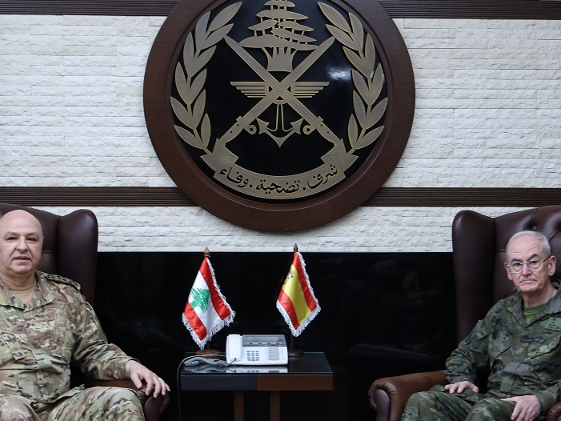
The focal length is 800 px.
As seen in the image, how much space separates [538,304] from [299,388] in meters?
1.00

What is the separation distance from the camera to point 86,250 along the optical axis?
328 centimetres

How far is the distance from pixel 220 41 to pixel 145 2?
15.3 inches

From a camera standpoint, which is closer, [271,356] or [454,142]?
[271,356]

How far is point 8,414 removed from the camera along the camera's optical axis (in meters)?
2.65

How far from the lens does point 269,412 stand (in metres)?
3.13

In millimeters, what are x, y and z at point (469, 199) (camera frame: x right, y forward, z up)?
(876, 3730, 49)

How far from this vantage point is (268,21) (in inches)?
142

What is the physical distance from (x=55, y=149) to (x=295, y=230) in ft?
3.78

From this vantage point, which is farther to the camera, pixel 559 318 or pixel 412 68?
pixel 412 68

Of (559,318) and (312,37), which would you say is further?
(312,37)

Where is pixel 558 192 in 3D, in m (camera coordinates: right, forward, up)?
(1.29, 3.75, 0.08)

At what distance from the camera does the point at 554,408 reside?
2.74 metres

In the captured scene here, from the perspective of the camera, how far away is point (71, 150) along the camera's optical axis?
3616mm

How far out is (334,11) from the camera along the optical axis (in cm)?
363

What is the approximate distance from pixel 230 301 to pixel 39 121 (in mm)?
1188

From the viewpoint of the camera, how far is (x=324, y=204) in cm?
362

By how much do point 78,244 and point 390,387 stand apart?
1.39 metres

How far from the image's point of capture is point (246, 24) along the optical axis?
3.62m

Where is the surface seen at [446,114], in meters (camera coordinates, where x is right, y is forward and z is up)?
(0.77, 3.73, 0.44)

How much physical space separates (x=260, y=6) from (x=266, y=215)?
3.09 feet
